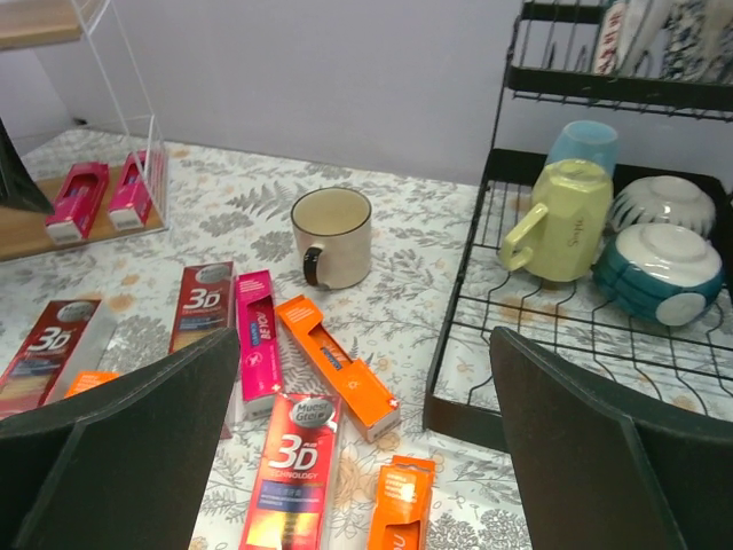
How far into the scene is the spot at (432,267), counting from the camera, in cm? 55.2 cm.
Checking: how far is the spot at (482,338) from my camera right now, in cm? 44.4 cm.
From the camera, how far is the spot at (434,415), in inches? 14.1 in.
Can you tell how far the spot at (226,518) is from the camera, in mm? 354 mm.
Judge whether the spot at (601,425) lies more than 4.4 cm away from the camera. Yep.
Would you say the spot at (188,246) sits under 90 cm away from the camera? Yep.
